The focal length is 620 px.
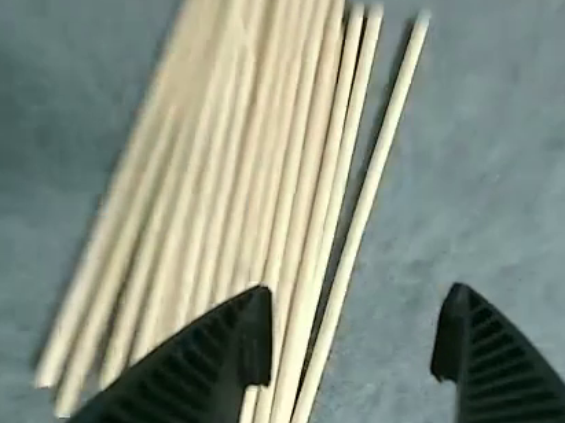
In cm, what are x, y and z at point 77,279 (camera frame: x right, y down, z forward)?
(-7.6, 2.5, 23.8)

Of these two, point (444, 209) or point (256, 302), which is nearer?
point (256, 302)

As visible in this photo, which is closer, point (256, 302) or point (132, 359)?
point (256, 302)

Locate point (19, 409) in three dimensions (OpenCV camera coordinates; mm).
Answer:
(-94, 71, 231)

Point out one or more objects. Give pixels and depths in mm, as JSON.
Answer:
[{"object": "loose chopsticks", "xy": [234, 139], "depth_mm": 249}]

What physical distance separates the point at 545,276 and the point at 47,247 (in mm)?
202

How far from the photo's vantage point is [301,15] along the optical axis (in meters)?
0.265

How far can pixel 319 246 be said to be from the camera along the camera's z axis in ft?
0.816

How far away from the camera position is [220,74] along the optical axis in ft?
0.832

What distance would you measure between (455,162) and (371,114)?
0.137 ft

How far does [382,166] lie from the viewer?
0.257 m

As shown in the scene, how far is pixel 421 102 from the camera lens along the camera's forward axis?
26.6cm

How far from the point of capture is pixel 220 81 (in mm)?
253

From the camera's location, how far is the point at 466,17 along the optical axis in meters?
0.275

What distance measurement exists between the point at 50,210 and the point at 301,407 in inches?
4.74

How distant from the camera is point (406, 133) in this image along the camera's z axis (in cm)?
26.3

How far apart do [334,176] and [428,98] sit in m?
0.056
